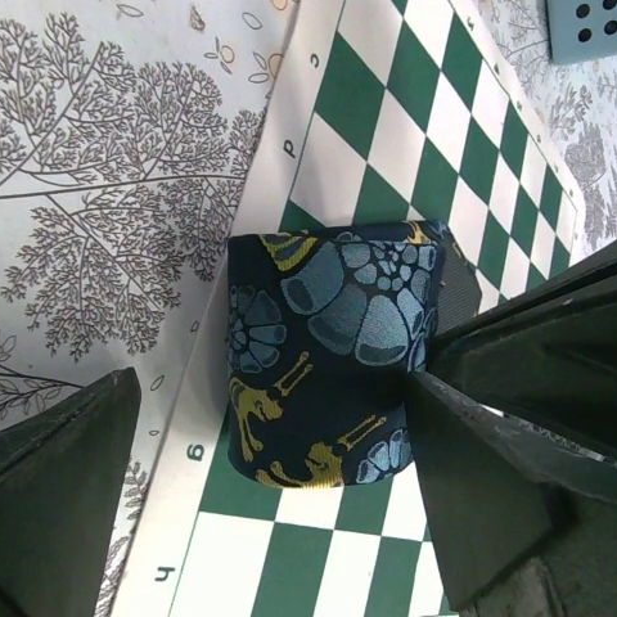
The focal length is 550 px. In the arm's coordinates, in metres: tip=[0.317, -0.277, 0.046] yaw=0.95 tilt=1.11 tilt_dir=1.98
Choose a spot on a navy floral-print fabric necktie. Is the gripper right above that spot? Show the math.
Navy floral-print fabric necktie: at (332, 288)
Spot straight below the gripper: (268, 383)
Gap right in the picture ~ 0.004 m
Gap up in the picture ~ 0.025 m
Picture right, in the arm's axes = (cos(yaw), sin(yaw)) = (cos(0.95), sin(0.95)) = (0.582, 0.813)
Picture up, in the arm's axes = (-sin(yaw), cos(yaw)) = (-0.813, 0.582)
Move = gap right * picture right + gap up * picture up = 0.004 * (0.582, 0.813) + 0.025 * (-0.813, 0.582) = (-0.018, 0.018) m
Goal = tip + move = (0.317, -0.277) + (-0.018, 0.018) = (0.299, -0.259) m
Length of the move = sqrt((-0.018)**2 + 0.018**2) = 0.025 m
Lined up (within 0.02 m)? 0.025 >= 0.02, so no
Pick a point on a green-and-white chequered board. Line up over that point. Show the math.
Green-and-white chequered board: at (408, 138)
Spot straight below the gripper: (268, 383)
Gap right in the picture ~ 0.119 m
Gap up in the picture ~ 0.101 m
Picture right, in the arm's axes = (cos(yaw), sin(yaw)) = (cos(0.95), sin(0.95)) = (0.582, 0.813)
Picture up, in the arm's axes = (-sin(yaw), cos(yaw)) = (-0.813, 0.582)
Move = gap right * picture right + gap up * picture up = 0.119 * (0.582, 0.813) + 0.101 * (-0.813, 0.582) = (-0.013, 0.156) m
Goal = tip + move = (0.317, -0.277) + (-0.013, 0.156) = (0.304, -0.121) m
Length of the move = sqrt((-0.013)**2 + 0.156**2) = 0.157 m
Lined up before moving (within 0.02 m)? 0.157 >= 0.02, so no
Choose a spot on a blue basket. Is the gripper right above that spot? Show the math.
Blue basket: at (600, 28)
Spot straight below the gripper: (268, 383)
Gap right in the picture ~ 0.292 m
Gap up in the picture ~ 0.205 m
Picture right, in the arm's axes = (cos(yaw), sin(yaw)) = (cos(0.95), sin(0.95)) = (0.582, 0.813)
Picture up, in the arm's axes = (-sin(yaw), cos(yaw)) = (-0.813, 0.582)
Move = gap right * picture right + gap up * picture up = 0.292 * (0.582, 0.813) + 0.205 * (-0.813, 0.582) = (0.003, 0.357) m
Goal = tip + move = (0.317, -0.277) + (0.003, 0.357) = (0.320, 0.080) m
Length of the move = sqrt(0.003**2 + 0.357**2) = 0.357 m
Lined up (within 0.02 m)? 0.357 >= 0.02, so no
